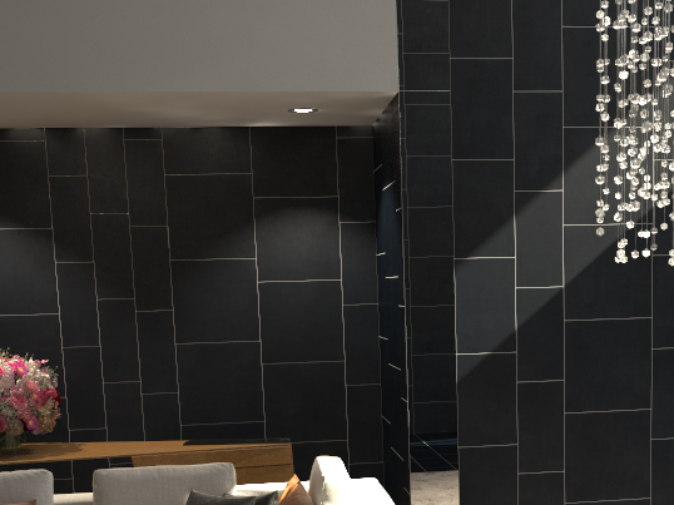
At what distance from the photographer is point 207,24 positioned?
6328 mm

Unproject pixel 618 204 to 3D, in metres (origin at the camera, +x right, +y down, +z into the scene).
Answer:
(1.51, -0.25, 5.87)

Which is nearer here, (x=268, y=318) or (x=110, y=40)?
(x=110, y=40)

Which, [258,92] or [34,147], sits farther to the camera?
[34,147]

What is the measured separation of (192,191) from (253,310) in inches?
34.8

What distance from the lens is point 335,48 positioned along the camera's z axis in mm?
6384

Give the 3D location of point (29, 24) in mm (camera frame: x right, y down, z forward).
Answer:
(-1629, -1175, 6251)

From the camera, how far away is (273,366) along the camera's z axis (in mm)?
7575

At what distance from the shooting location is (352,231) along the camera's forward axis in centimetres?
765

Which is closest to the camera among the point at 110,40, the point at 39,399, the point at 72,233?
the point at 110,40

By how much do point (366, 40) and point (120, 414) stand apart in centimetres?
301

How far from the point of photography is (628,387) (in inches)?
254

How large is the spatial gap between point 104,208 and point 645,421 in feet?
12.5

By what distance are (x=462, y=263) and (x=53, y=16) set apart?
8.50 ft

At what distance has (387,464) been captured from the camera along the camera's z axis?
7366 millimetres

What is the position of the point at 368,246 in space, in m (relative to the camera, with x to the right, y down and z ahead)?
(0.23, -0.03, 7.66)

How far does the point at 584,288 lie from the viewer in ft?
21.2

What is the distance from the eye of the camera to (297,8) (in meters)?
6.38

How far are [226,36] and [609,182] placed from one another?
2.33 metres

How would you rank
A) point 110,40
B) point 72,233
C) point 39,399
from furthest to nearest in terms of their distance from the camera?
point 72,233 > point 39,399 > point 110,40

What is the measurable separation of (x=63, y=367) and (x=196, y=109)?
1.99m

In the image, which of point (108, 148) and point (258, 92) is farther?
point (108, 148)

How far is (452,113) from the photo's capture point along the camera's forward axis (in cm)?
643
